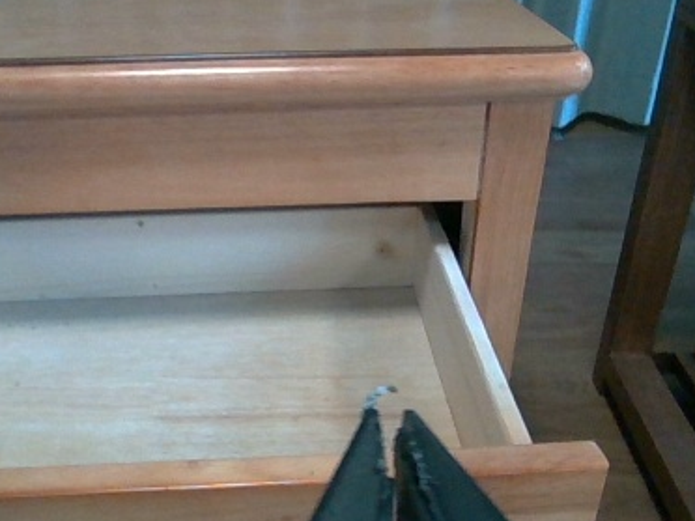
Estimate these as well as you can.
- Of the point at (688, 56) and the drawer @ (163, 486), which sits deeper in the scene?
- The point at (688, 56) lies farther out.
